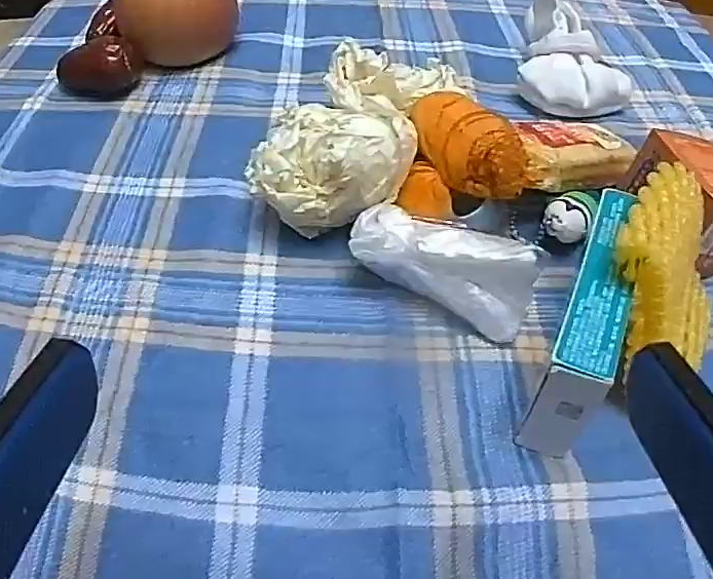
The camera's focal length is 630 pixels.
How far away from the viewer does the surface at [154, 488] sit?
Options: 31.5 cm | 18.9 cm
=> 18.9 cm
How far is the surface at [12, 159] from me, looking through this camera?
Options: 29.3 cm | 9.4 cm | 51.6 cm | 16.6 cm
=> 29.3 cm
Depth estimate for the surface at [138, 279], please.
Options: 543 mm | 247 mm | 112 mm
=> 247 mm
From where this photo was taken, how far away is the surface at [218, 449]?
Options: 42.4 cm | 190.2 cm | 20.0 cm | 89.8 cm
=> 20.0 cm
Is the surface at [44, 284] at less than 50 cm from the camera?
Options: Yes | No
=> Yes
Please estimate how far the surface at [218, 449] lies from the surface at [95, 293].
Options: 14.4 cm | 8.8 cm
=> 8.8 cm
